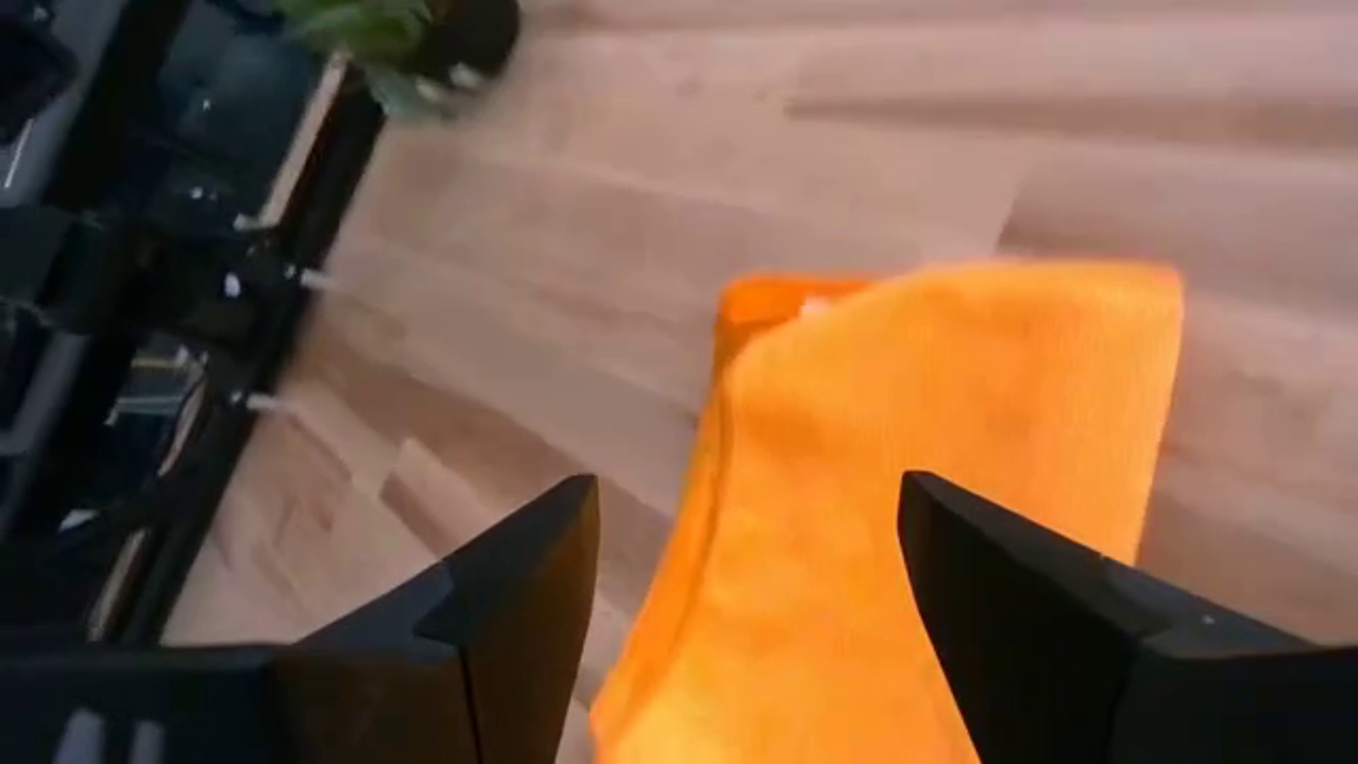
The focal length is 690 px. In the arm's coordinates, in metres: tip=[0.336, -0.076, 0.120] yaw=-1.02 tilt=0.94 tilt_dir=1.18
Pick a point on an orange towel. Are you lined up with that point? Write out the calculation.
Orange towel: at (979, 372)
Spot straight below the gripper: (1006, 565)
Offset right in the picture: about 0.003 m
Offset up in the picture: about 0.059 m
Picture right, in the arm's axes = (cos(yaw), sin(yaw)) = (cos(-1.02), sin(-1.02)) = (0.523, -0.852)
Picture up, in the arm's axes = (-sin(yaw), cos(yaw)) = (0.852, 0.523)
Move = offset right * picture right + offset up * picture up = 0.003 * (0.523, -0.852) + 0.059 * (0.852, 0.523) = (0.052, 0.028) m
New position = tip + move = (0.336, -0.076) + (0.052, 0.028) = (0.388, -0.048) m
Length of the move = sqrt(0.052^2 + 0.028^2) = 0.059 m
Lined up (within 0.02 m)? 0.059 >= 0.02, so no
